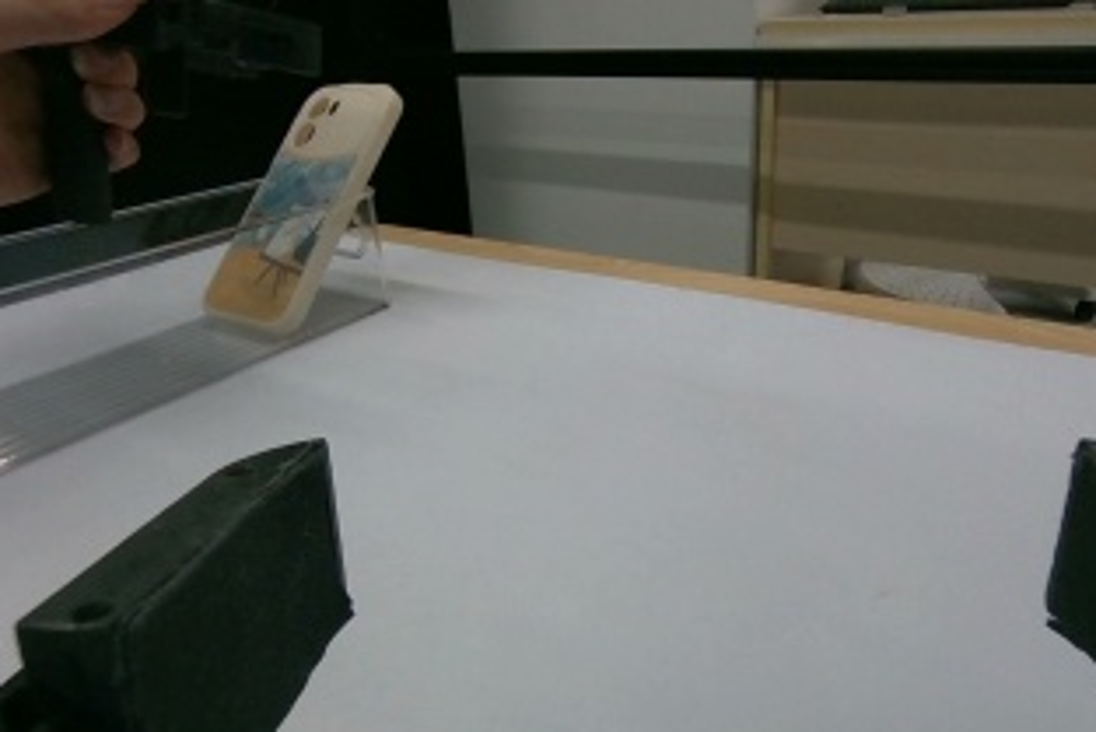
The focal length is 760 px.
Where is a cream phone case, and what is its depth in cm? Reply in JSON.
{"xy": [267, 274], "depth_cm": 43.8}
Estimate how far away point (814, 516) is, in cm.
27.3
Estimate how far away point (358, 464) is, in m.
0.319
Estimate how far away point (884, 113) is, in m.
1.345
